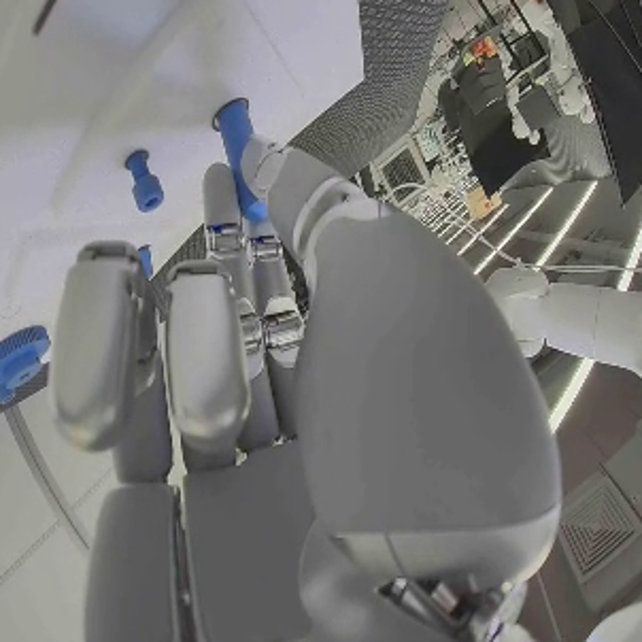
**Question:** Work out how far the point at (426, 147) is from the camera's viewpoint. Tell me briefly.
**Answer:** I'd estimate 2.54 metres.

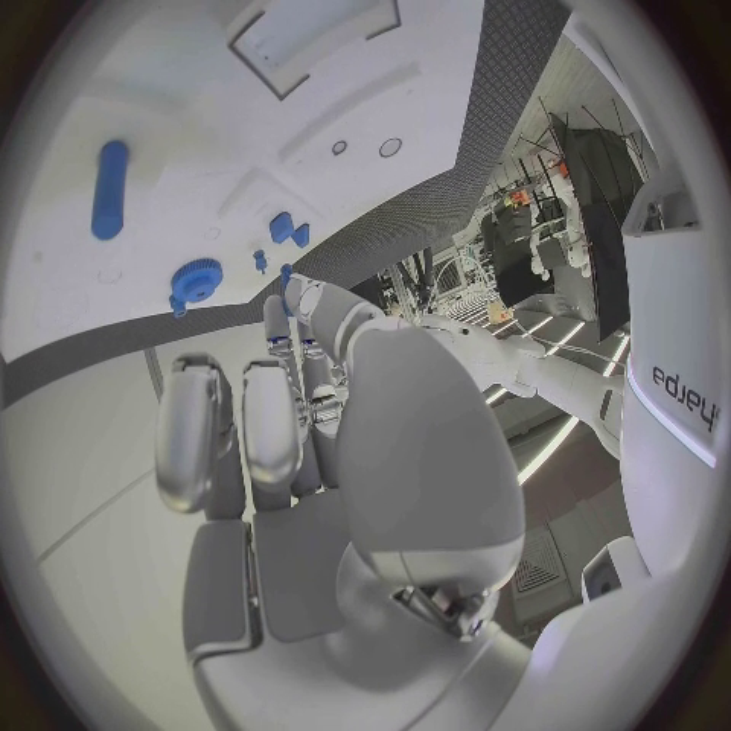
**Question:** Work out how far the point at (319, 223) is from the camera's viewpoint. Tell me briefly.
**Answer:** I'd estimate 0.23 metres.

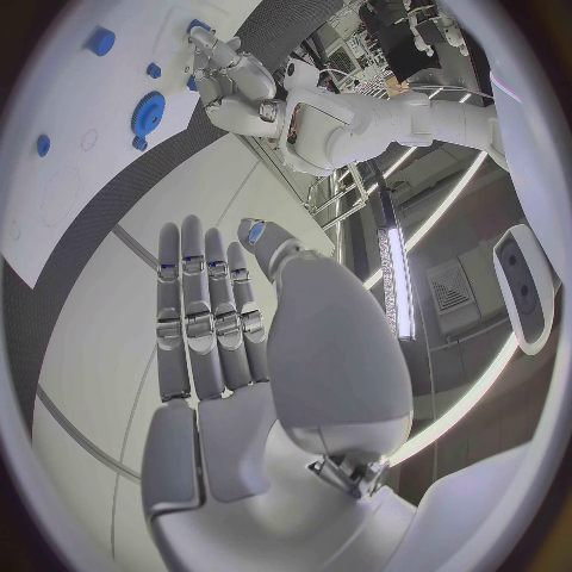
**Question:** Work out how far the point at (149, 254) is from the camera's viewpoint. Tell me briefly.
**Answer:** I'd estimate 0.89 metres.

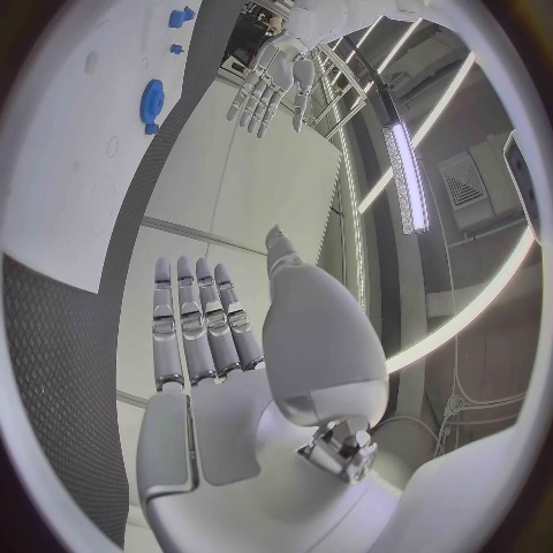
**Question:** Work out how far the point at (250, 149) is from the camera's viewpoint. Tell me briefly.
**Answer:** I'd estimate 0.96 metres.

